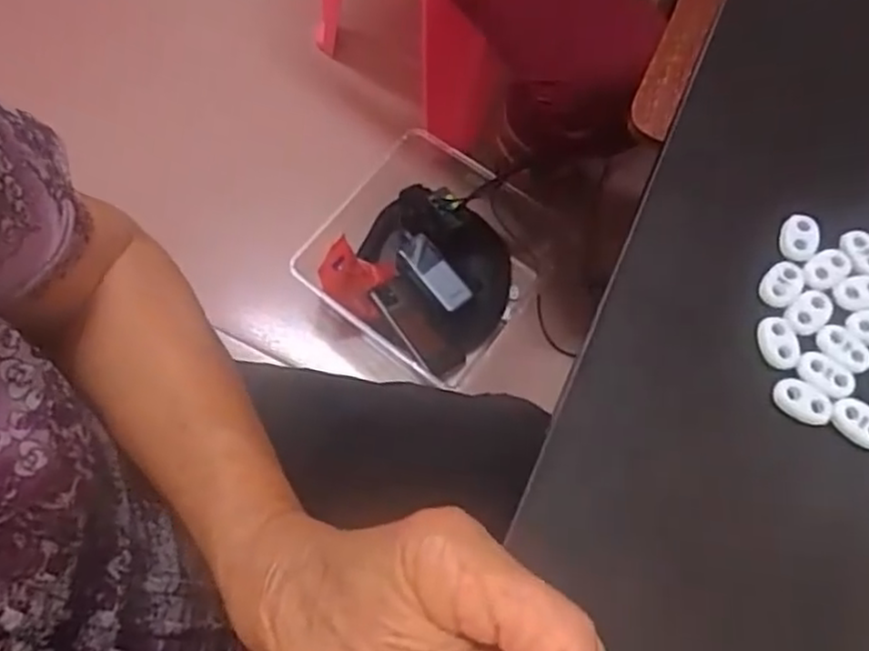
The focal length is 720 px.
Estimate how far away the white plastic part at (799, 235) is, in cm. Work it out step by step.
Opposite edges: (799, 214), (799, 263)
Real span ≈ 2.2 cm
Span in the image = 263 − 214 = 49 px
Distance from the camera = focal length × real span ÷ span in the image = 720 × 2.2 ÷ 49 = 32.3 cm
